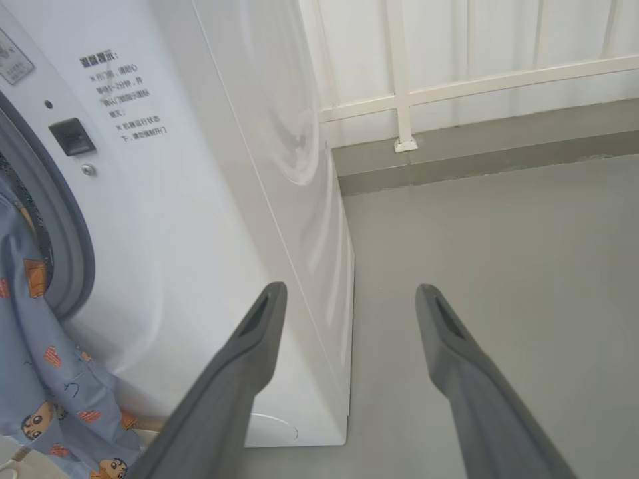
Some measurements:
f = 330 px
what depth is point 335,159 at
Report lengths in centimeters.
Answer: 105.9
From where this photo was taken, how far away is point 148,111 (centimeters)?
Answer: 18.0
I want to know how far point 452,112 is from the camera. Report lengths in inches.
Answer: 41.1
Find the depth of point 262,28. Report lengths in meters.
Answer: 0.295
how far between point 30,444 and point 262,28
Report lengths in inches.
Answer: 17.7
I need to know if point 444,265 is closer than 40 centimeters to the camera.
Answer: no
